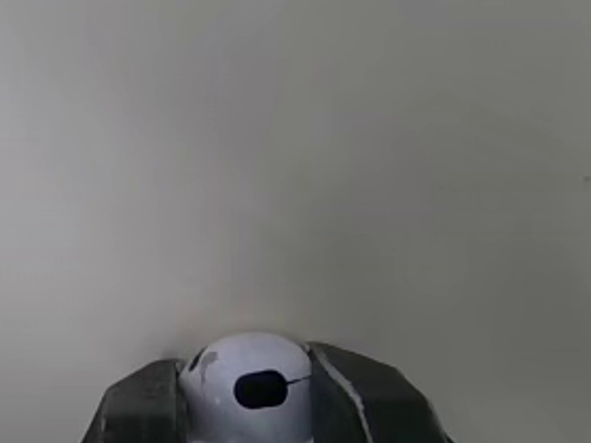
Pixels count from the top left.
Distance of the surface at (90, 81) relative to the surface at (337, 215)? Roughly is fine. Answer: About 33 mm.
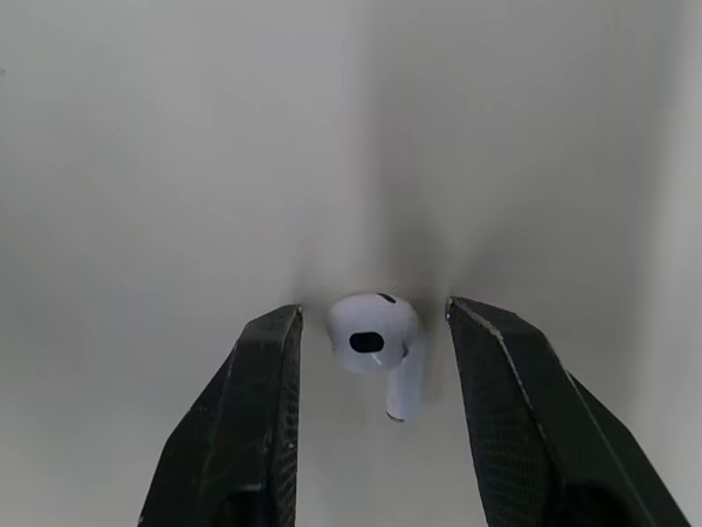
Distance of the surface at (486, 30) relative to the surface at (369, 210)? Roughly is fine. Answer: About 35 mm.
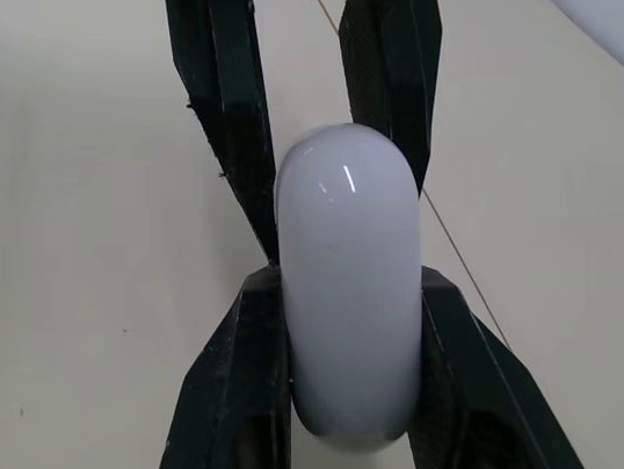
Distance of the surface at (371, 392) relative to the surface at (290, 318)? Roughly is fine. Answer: About 16 mm.
